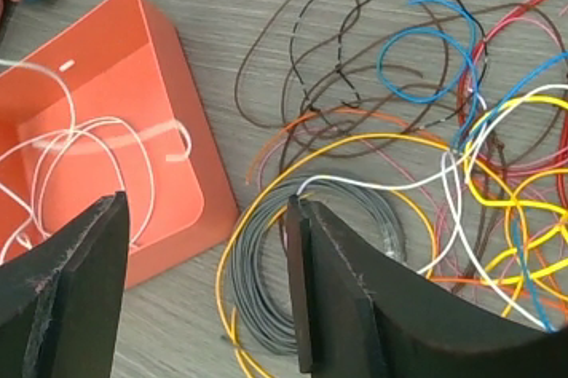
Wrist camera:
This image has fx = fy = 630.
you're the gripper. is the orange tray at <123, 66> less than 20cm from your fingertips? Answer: no
